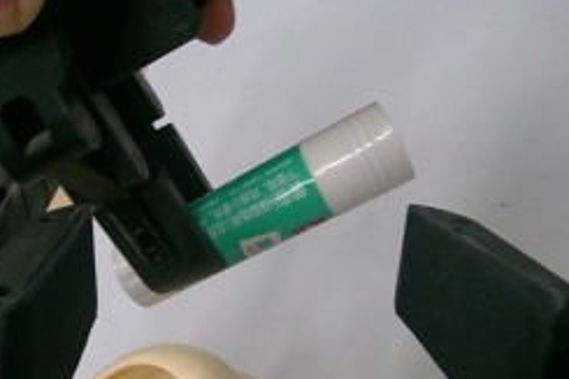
**Question:** open gripper how much for the glue stick at pixel 347,163?
A: 2 cm
B: 1 cm
**Answer:** A

**Question:** Please, the length of the glue stick at pixel 347,163?
A: 6 cm
B: 2 cm
C: 4 cm
D: 10 cm
**Answer:** A

